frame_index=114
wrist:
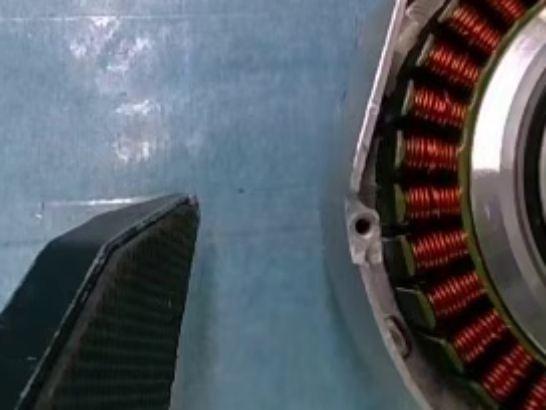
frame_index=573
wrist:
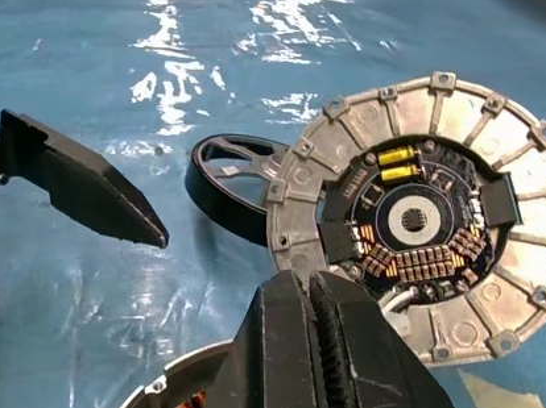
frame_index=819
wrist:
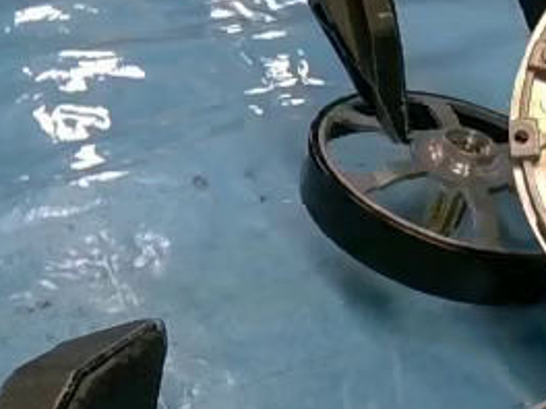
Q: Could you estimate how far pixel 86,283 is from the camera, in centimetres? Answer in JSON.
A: {"estimate_cm": 24.2}
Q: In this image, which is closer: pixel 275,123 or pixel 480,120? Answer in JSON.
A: {"estimate": "pixel 480,120"}
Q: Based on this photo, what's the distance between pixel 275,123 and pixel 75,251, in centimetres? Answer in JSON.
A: {"estimate_cm": 10.1}
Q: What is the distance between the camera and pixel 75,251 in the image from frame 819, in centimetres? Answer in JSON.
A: {"estimate_cm": 25.9}
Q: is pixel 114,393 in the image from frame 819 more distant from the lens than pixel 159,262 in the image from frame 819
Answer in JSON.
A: {"estimate": false}
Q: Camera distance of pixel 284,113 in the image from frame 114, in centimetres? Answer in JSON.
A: {"estimate_cm": 12.9}
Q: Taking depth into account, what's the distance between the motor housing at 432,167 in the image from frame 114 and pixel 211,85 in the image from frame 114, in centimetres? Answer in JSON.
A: {"estimate_cm": 4.1}
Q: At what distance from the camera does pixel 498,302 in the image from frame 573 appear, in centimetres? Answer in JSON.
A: {"estimate_cm": 14.9}
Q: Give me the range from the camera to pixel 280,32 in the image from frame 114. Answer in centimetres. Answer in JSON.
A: {"estimate_cm": 12.9}
